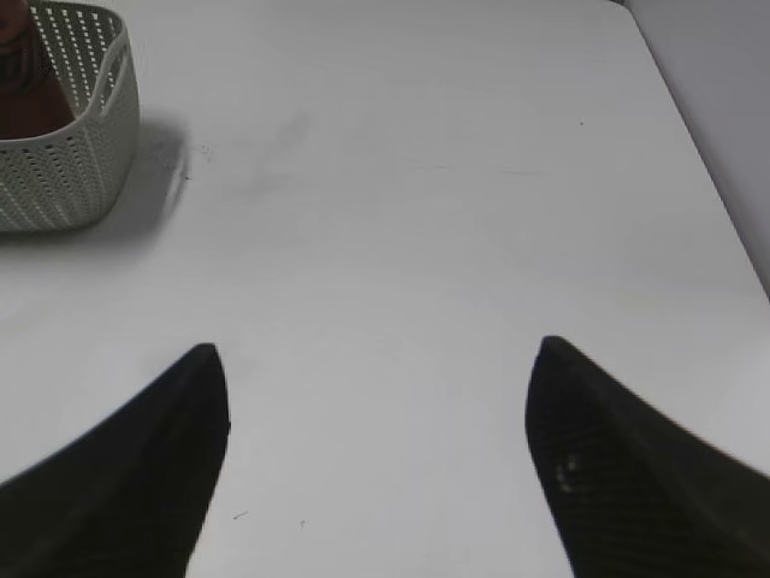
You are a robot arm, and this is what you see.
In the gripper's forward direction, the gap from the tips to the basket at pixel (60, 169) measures 24.1 centimetres.
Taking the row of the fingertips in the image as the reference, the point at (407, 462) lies below it.
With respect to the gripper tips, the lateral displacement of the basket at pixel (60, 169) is 18.1 centimetres to the left.
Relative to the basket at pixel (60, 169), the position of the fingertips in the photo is lower.
